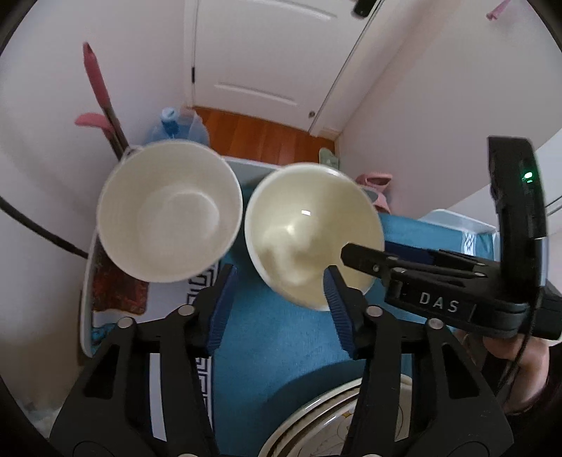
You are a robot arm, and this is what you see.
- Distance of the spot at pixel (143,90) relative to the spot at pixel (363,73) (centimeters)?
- 105.0 cm
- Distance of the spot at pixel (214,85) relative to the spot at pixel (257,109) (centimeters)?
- 31.9 cm
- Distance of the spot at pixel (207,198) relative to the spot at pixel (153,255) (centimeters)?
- 7.1 cm
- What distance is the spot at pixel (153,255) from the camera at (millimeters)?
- 157 mm
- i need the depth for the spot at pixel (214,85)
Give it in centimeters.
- 101.5 cm
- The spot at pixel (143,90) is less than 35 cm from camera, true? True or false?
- False
